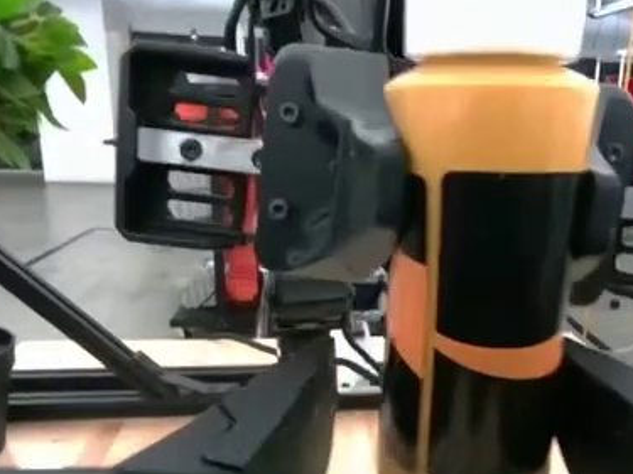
**How far from pixel <216, 366> is pixel <530, 248>, in centimeters? Roughly is fine.**
58 centimetres

**How far from pixel <29, 373> is pixel <601, 385>, in centimeters? Roughly is fine.**
65 centimetres

**How far from pixel <284, 368> is pixel <167, 193>, in centimeters? Roughly is fine.**
10 centimetres

**Find the depth of pixel <530, 248>. [centimeters] Roughly is fine.**
8 centimetres

**Find out if pixel <284, 368> is farther than 4.5 centimetres from the camera
(Y/N)**
Y

**Work out how far pixel <601, 385> is from the camera's viewpoint. [centimeters] Roughly is fine.**
8 centimetres

